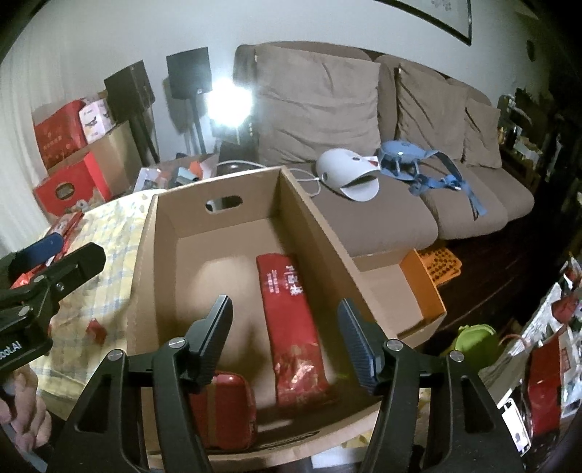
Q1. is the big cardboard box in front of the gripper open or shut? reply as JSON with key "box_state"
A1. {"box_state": "open"}

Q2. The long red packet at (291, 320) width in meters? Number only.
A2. 0.062

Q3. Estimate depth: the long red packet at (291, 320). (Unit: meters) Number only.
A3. 0.280

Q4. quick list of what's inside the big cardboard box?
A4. long red packet, red rounded case

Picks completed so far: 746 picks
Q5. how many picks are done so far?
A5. 746 picks have been completed so far.

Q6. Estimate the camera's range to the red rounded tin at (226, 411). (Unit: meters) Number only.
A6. 0.148

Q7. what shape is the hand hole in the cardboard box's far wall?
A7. rounded oblong slot

